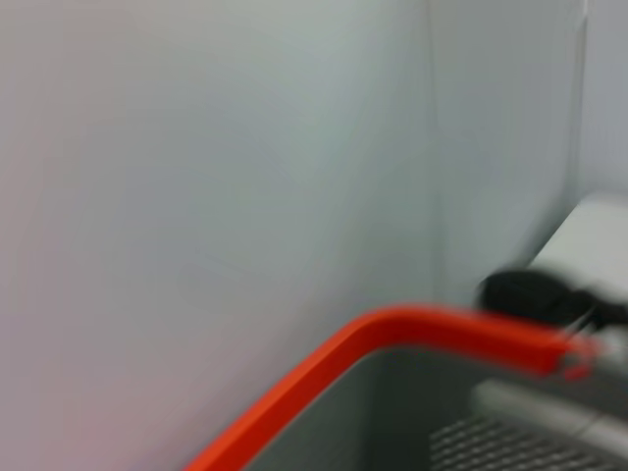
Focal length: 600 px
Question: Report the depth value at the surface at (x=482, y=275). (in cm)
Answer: 61.2

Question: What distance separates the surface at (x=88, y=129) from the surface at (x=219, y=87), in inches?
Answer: 2.8

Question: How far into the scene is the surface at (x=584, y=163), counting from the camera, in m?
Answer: 0.792

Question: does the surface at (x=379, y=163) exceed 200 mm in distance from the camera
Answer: Yes

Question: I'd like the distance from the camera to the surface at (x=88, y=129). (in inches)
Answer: 9.8

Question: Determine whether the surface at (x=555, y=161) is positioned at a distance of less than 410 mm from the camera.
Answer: No

